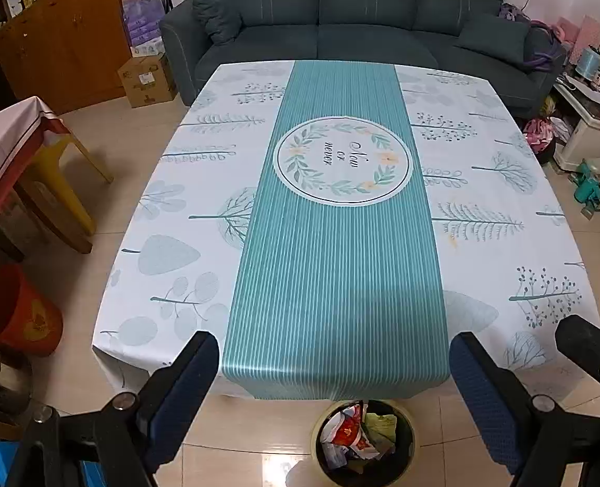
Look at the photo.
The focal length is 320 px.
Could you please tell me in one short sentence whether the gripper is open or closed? The gripper appears to be open.
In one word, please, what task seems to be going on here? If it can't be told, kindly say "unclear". Unclear
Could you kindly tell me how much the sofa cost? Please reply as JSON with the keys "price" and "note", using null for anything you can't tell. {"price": null, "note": "I can't tell the price of the sofa from a photo."}
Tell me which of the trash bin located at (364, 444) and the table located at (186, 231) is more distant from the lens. trash bin
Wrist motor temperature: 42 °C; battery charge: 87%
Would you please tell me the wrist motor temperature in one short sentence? The wrist motor temperature is 42 °C.
